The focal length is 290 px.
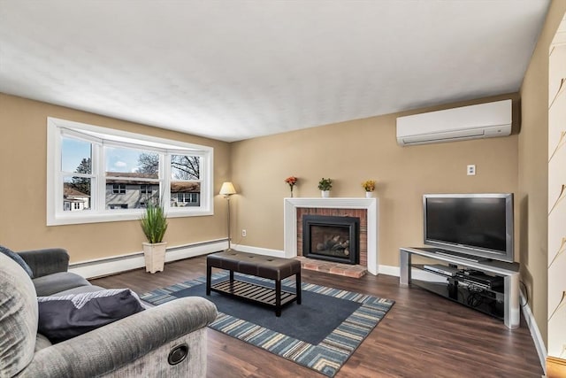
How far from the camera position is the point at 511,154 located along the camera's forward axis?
11.2 feet

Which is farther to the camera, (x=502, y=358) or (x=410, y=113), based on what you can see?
(x=410, y=113)

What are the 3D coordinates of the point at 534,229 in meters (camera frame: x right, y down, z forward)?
(2.07, 0.33, 2.38)

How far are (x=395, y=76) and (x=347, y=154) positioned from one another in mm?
1836

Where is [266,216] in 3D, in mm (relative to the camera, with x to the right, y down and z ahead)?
(-321, 537, 5668)

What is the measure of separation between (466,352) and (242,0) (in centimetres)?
291

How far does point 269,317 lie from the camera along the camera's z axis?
9.16 feet

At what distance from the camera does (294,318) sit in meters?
2.77

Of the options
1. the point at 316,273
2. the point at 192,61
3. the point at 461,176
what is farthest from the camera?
the point at 316,273

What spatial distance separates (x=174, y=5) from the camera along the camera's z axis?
184 cm

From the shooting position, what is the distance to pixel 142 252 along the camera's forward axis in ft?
15.5

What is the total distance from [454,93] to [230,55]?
265 cm

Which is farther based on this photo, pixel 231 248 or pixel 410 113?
pixel 231 248

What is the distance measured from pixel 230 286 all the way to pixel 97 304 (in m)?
2.40

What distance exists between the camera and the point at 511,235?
2.84 meters

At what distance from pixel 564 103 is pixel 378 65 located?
1.39 meters

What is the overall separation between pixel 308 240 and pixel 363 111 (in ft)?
7.64

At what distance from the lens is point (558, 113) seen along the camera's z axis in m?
1.85

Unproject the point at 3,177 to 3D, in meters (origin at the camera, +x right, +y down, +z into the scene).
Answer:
(-3.26, -0.13, 3.38)

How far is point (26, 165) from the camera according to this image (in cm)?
353

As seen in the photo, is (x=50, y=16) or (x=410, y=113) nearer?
(x=50, y=16)

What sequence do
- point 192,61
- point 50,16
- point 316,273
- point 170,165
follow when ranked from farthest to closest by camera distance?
point 170,165 > point 316,273 > point 192,61 > point 50,16

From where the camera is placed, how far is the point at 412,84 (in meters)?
3.15
